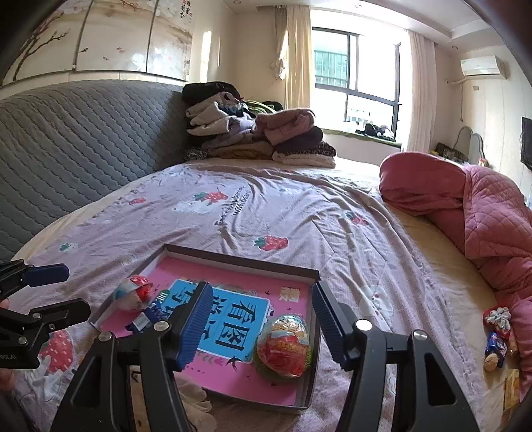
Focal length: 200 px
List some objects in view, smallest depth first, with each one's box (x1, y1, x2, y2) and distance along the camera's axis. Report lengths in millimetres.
- red wrapped candy ball: [257, 315, 310, 378]; 173 mm
- blue snack packet: [125, 291, 172, 334]; 227 mm
- shallow pink box: [89, 244, 320, 412]; 322 mm
- folded blanket: [276, 126, 323, 153]; 1081 mm
- folded blanket: [256, 108, 314, 146]; 1093 mm
- folded blanket: [190, 101, 228, 126]; 1118 mm
- folded blanket: [272, 152, 335, 168]; 1120 mm
- folded blanket: [187, 116, 232, 136]; 1123 mm
- folded blanket: [275, 140, 337, 157]; 1136 mm
- folded blanket: [186, 92, 239, 118]; 1174 mm
- folded blanket: [207, 141, 274, 159]; 1198 mm

